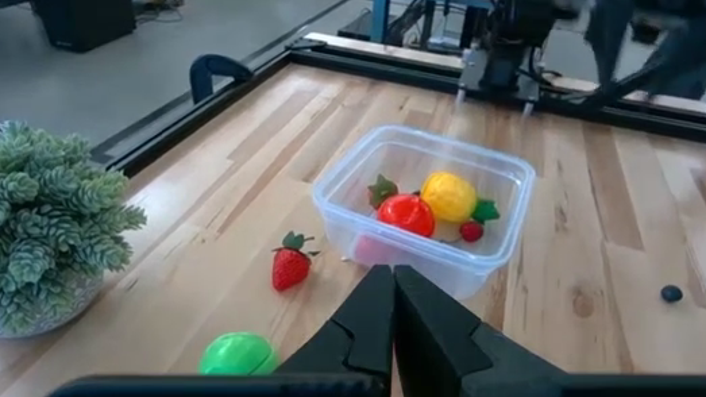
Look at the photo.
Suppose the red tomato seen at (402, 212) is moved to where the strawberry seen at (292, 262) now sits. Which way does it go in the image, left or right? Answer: Left
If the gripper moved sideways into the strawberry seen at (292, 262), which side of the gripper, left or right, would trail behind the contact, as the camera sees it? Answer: Right
